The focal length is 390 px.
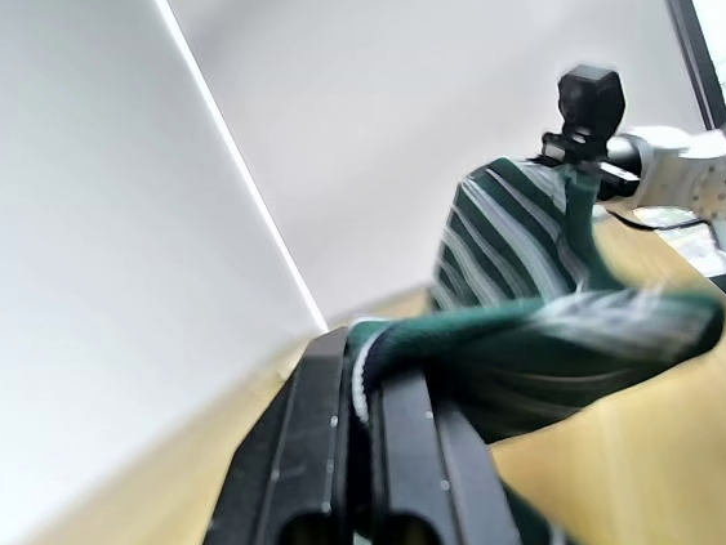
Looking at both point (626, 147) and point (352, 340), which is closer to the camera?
point (352, 340)

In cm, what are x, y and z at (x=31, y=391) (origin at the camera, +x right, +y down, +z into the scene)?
(-52.5, 18.8, 59.4)

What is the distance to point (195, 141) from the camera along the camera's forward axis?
1.04 m

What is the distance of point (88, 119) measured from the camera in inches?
32.06

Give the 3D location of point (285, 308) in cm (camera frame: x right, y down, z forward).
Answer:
(-23.1, 10.8, 114.8)

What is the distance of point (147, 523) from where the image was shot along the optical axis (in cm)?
45.9

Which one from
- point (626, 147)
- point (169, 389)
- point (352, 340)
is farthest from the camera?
point (169, 389)

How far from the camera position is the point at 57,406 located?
2.032 feet

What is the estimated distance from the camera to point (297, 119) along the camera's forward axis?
1076 millimetres

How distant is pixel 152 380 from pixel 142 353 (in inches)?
2.31

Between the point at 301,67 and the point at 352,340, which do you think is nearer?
the point at 352,340

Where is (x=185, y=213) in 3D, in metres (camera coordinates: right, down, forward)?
(-0.435, -0.144, 0.948)

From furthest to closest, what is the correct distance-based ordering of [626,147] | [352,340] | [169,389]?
[169,389] → [626,147] → [352,340]

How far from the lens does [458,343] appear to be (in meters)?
0.07

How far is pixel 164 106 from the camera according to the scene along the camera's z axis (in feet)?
3.23

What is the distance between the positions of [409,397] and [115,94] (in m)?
1.08

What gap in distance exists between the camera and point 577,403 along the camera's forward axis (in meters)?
0.08

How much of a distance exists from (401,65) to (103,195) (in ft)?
2.39

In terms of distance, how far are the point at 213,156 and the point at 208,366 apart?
570 mm

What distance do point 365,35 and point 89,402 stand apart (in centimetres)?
97.9

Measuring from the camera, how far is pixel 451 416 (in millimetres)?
61

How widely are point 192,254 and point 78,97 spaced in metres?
0.39
